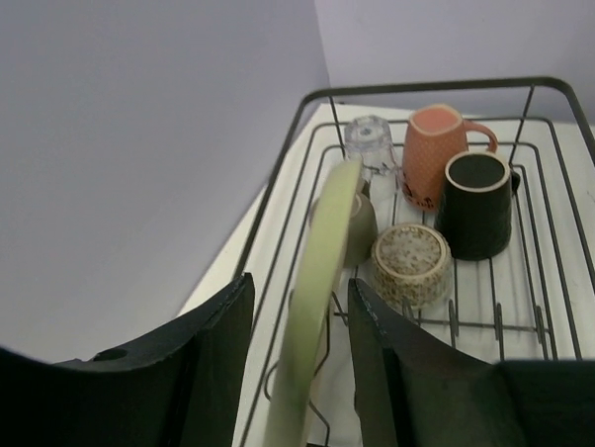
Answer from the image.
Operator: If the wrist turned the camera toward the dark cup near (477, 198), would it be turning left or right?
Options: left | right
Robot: right
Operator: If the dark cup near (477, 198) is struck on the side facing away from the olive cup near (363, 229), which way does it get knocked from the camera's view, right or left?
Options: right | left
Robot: left
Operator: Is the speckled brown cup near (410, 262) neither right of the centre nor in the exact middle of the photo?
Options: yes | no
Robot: no
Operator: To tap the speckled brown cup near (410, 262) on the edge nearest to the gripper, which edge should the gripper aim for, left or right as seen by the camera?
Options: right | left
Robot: left
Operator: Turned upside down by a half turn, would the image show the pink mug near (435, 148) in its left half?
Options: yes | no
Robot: yes
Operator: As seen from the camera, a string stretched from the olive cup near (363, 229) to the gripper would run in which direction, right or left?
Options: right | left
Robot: left
